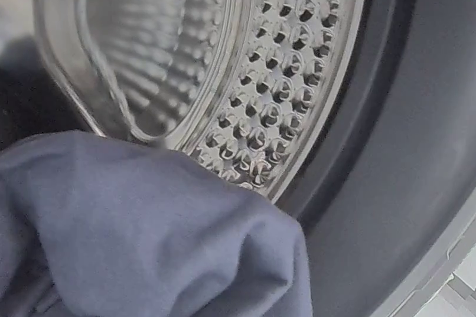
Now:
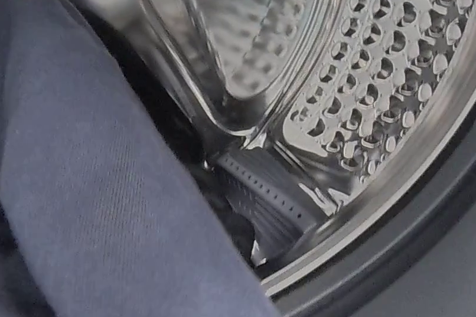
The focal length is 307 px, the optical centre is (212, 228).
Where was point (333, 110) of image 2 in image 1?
[229, 151]
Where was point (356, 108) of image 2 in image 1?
[249, 151]
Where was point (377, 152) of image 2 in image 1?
[265, 192]
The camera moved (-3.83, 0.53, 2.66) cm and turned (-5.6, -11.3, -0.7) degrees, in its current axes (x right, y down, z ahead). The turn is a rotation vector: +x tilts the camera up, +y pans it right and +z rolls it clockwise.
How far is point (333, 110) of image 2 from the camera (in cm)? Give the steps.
In image 1: (229, 151)
Lens distortion: too large to triangulate
Depth ≈ 28.9 cm
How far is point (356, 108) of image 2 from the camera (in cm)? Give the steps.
In image 1: (249, 151)
Lens distortion: too large to triangulate
Depth ≈ 26.8 cm
